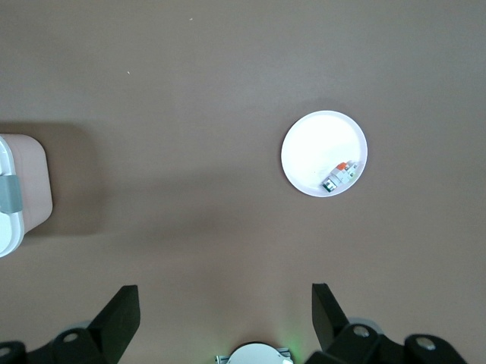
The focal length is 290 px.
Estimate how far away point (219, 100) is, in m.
0.62
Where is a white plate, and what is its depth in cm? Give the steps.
Pixel: (324, 139)
Opposite edges: (282, 153), (367, 153)
Size in the image = 367 - 282 = 85 px
True size ~ 18.3 cm
Depth = focal length * true size / size in the image = 290 * 18.3 / 85 = 62.4 cm
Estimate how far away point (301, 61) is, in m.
0.60
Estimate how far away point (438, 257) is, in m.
0.70
